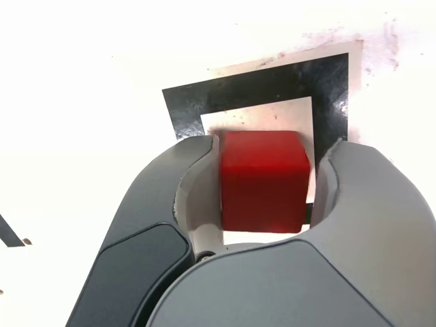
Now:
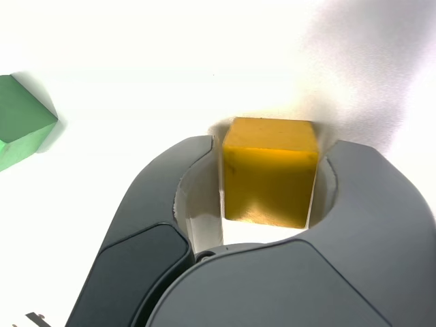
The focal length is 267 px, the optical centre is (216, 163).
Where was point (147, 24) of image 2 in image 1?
out of view
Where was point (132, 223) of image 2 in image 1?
on the gripper
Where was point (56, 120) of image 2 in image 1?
out of view
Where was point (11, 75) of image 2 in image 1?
out of view
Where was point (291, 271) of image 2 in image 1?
on the gripper
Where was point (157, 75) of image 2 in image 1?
out of view
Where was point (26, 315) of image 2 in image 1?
out of view
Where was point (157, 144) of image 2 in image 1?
out of view
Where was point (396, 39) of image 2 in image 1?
out of view
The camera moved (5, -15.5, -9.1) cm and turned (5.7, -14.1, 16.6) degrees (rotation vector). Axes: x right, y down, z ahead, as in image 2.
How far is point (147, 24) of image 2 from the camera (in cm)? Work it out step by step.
Match in image 1: out of view, so can't triangulate
Depth by eye ≈ 13.5 cm
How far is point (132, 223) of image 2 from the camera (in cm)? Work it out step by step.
Match in image 1: it moves with the camera, so can't triangulate
Depth by eye ≈ 7.5 cm
